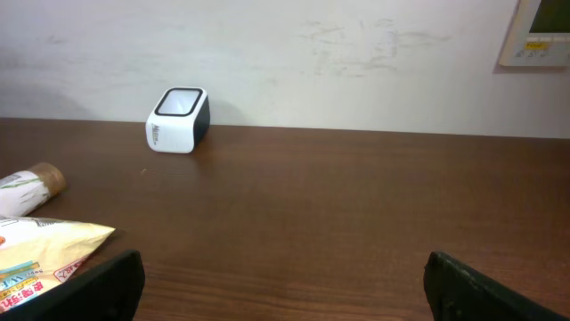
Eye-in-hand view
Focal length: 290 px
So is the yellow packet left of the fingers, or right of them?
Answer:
left
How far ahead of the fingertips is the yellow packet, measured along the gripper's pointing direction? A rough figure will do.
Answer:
13 centimeters
